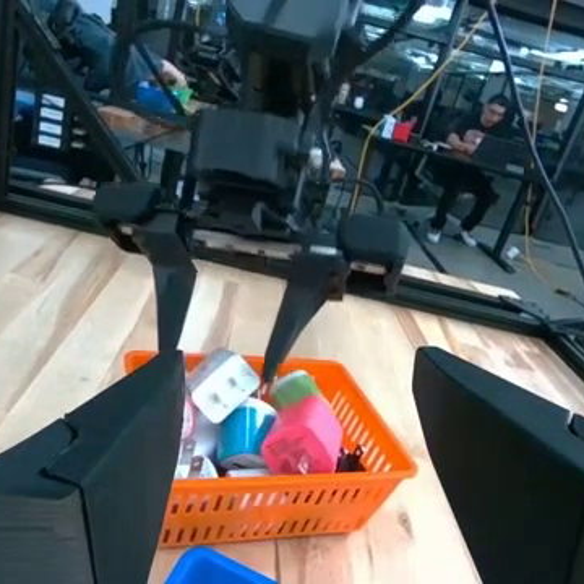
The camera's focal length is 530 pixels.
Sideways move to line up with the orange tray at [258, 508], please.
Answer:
Left: 1.2 cm
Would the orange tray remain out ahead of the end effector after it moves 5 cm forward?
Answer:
Yes
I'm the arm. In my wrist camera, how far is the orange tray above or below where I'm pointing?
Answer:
Down: 15.0 cm
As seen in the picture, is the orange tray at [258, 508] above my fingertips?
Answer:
No
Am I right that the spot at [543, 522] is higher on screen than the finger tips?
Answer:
No
